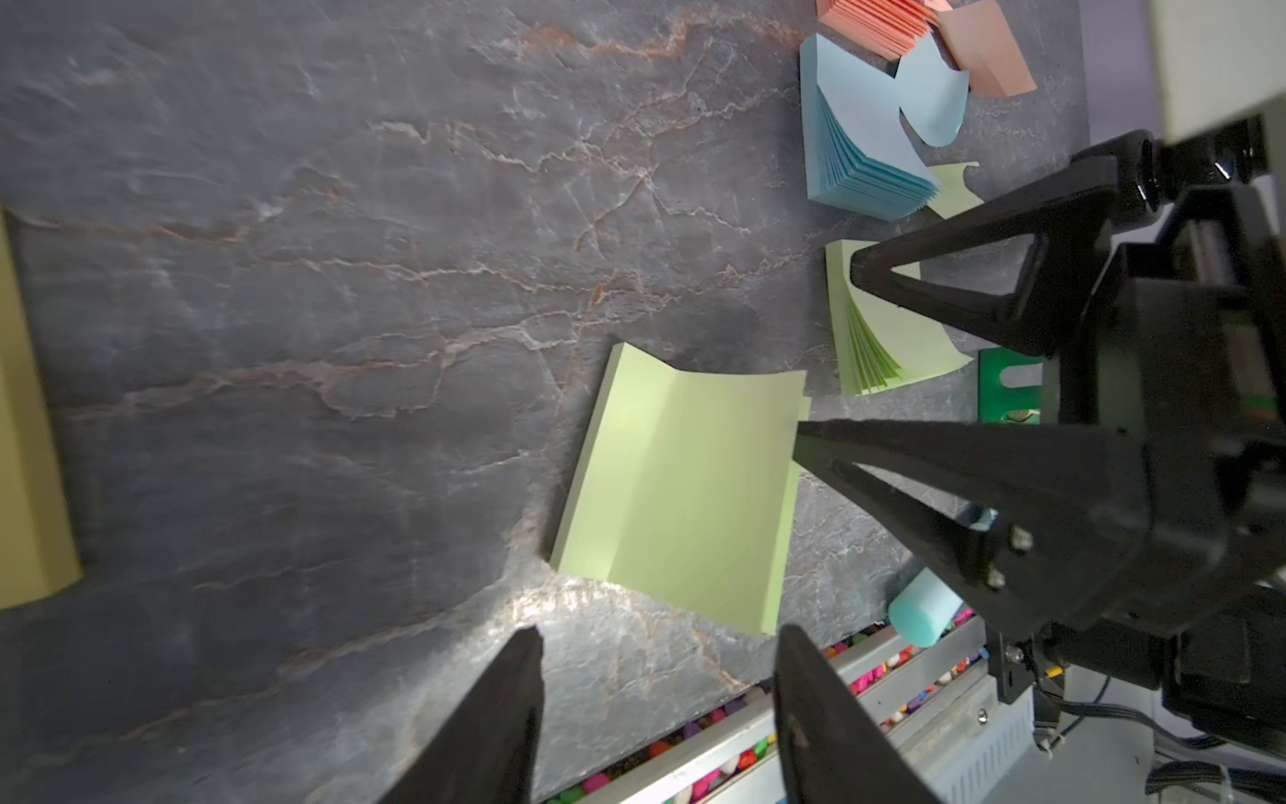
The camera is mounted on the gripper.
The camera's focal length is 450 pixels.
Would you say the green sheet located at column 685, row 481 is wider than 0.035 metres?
Yes.

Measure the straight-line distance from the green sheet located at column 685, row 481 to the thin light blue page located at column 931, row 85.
Roughly 0.327 metres.

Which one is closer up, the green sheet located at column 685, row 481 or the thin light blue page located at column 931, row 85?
The green sheet.

